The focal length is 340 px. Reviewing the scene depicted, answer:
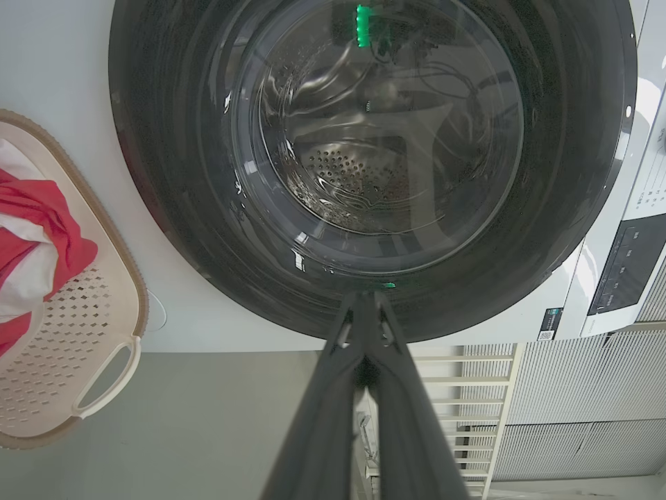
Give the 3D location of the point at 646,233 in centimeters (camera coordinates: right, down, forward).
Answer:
(36.7, -1.9, 35.8)

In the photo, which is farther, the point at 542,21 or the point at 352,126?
the point at 352,126

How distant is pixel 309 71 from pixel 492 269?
291mm

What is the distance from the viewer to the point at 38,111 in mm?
388

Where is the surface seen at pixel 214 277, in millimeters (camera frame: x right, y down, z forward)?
(-143, 33, 431)

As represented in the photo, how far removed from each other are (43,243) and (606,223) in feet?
1.867

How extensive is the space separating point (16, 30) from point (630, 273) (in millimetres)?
733

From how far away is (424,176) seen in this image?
37.4 cm

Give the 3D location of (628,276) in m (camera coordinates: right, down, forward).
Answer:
(0.375, 0.035, 0.393)

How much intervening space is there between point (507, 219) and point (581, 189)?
0.247ft

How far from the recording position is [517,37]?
0.870 feet

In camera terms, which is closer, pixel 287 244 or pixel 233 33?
pixel 233 33

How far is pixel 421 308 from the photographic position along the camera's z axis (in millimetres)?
417

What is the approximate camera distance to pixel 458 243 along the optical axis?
386mm

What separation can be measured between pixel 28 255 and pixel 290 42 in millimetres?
306

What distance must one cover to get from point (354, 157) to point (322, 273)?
145 mm

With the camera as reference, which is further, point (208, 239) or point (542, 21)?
point (208, 239)

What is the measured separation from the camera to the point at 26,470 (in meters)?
0.454

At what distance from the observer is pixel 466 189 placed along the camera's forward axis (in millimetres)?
364

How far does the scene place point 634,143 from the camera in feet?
0.996

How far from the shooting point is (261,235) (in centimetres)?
41.1
